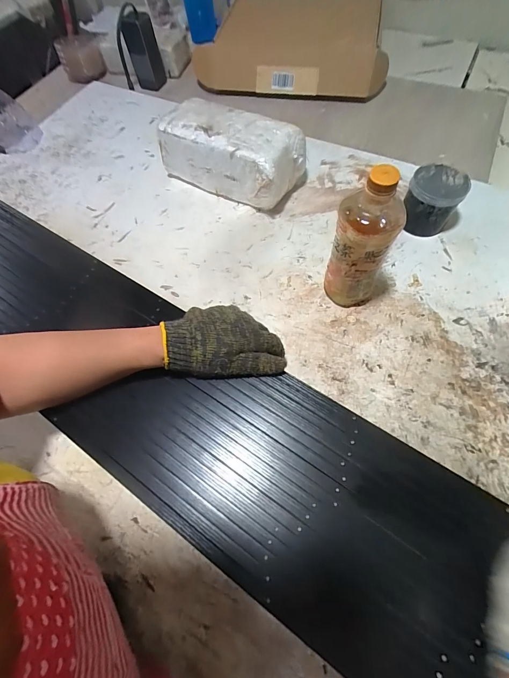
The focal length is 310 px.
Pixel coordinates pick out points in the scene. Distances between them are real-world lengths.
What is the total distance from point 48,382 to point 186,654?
30.2cm

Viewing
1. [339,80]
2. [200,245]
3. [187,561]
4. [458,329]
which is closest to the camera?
[187,561]

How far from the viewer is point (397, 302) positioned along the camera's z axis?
0.48 m

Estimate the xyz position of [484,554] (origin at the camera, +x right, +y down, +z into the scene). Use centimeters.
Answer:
(20.2, 19.0, 27.7)

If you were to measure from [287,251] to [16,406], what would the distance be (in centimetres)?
43.1

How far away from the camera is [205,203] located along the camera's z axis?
61.8 cm

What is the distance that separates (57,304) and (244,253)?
294 millimetres

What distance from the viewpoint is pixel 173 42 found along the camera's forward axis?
0.87 metres

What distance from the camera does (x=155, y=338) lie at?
0.35 metres

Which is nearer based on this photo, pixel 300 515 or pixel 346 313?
pixel 300 515

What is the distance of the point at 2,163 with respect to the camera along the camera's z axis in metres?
0.73

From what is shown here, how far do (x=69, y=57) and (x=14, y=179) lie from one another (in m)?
0.47

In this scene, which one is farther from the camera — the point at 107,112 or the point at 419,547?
the point at 107,112

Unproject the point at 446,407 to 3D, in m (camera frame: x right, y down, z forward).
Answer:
(0.248, 0.088, 0.404)

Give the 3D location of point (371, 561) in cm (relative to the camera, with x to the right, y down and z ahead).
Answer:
(10.7, 20.3, 28.5)

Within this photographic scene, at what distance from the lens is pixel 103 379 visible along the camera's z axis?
1.140 feet

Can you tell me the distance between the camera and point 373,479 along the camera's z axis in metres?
0.32

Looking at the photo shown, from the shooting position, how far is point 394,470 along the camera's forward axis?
12.39 inches

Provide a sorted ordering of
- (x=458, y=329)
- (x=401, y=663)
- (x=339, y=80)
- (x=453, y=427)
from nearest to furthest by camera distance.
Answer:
(x=401, y=663), (x=453, y=427), (x=458, y=329), (x=339, y=80)

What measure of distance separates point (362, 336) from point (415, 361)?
7.7 cm

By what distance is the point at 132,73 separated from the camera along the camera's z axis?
0.84 m

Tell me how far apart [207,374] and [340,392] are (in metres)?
0.18

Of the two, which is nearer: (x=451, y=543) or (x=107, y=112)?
(x=451, y=543)
